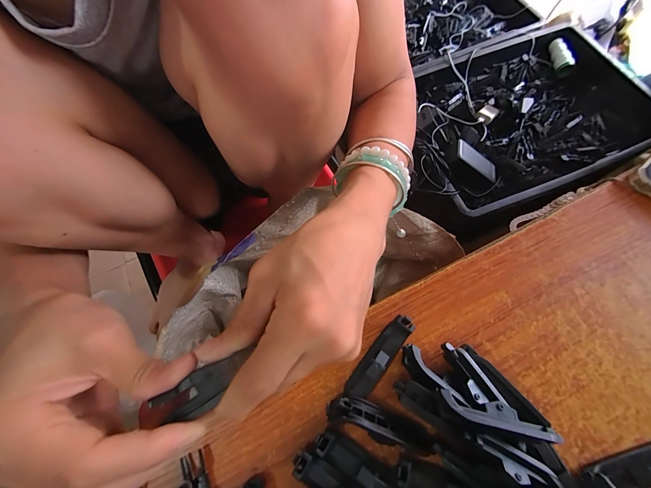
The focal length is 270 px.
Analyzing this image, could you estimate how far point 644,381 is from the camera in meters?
0.206

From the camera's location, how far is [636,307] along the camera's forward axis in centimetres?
22.3

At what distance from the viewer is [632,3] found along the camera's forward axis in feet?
2.767

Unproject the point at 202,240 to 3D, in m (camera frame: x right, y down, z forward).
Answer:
(-0.171, -0.005, 0.380)

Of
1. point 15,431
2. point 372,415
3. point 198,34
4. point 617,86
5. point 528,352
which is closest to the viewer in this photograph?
point 15,431

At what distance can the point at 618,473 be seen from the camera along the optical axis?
179mm

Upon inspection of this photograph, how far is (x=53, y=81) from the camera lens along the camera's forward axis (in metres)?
0.142

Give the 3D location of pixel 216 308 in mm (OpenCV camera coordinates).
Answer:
(-134, 79, 337)

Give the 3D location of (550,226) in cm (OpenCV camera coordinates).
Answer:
(20.4, -1.6, 24.8)

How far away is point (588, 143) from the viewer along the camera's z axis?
67.3 centimetres

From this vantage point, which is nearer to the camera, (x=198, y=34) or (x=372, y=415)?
(x=198, y=34)

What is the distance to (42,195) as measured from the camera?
15.5cm

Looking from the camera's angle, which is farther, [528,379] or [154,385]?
[528,379]

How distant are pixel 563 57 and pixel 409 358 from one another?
999 mm

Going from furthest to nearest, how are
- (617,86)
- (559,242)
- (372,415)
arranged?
(617,86) → (559,242) → (372,415)

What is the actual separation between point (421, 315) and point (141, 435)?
0.630 ft

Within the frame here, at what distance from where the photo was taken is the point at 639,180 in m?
0.253

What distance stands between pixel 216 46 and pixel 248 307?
0.432 ft

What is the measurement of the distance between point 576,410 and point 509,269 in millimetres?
109

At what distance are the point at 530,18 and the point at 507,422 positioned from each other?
1.056m

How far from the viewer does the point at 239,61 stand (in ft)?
0.441

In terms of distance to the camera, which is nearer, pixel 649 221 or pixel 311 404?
pixel 311 404

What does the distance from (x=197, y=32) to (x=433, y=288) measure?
0.762 feet
